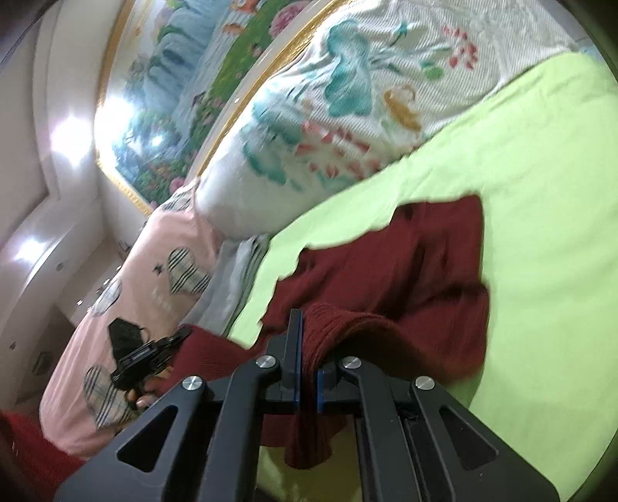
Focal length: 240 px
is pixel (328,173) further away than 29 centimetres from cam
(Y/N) Y
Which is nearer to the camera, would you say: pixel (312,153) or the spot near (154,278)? Pixel (312,153) is in front.
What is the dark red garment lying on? It is lying on the bed.
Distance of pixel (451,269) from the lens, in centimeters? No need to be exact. Depth: 22 centimetres.
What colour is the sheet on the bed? The sheet is light green.
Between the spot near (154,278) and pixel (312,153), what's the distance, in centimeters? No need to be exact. Around 68 centimetres, point to point.
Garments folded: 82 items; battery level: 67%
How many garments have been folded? 82 items
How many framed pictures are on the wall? There is one framed picture.
